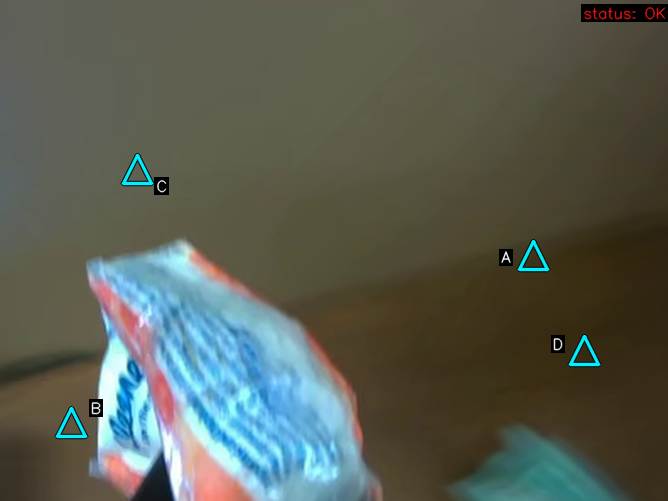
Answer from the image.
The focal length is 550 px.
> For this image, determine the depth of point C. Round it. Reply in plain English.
The distance between the lens and point C is 0.28 m.
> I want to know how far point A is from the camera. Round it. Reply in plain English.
The depth at point A is 0.59 m.
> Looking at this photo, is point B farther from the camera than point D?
no
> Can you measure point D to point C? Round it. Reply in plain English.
Between point D and point C, the distance is 0.42 m.
